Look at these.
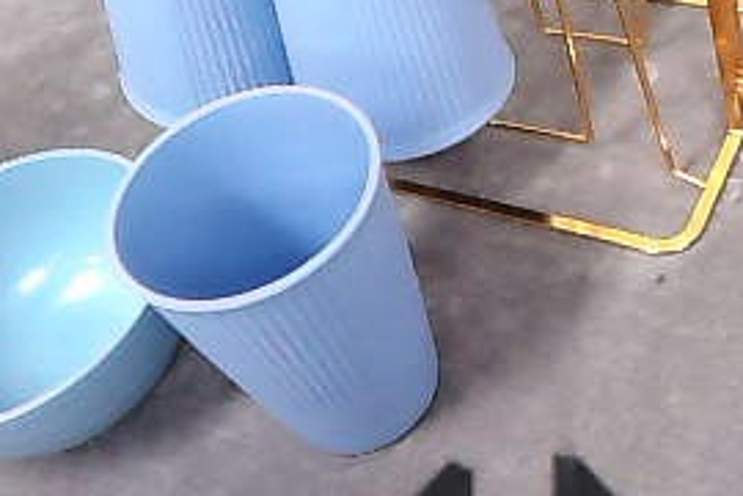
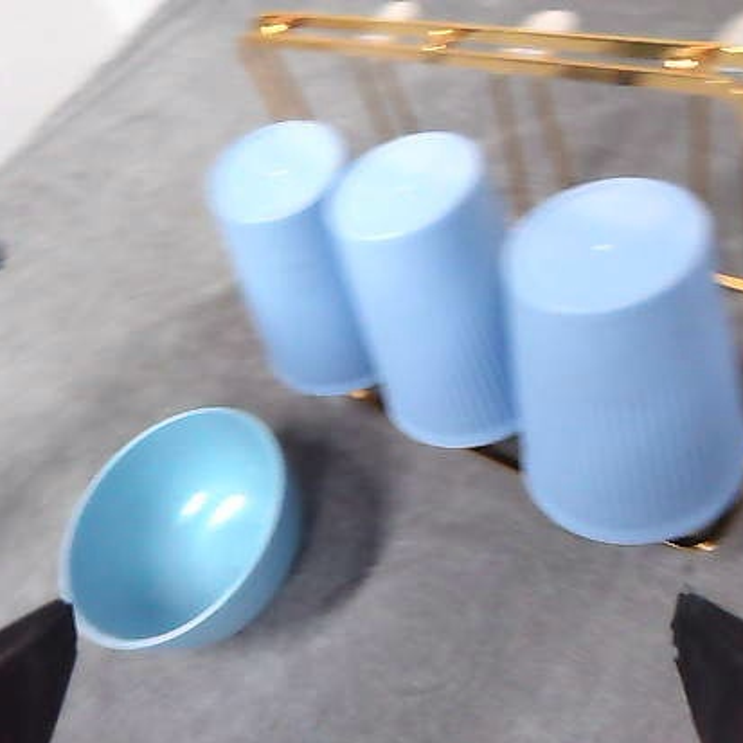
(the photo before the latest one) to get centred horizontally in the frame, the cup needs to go right.
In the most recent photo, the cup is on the right.
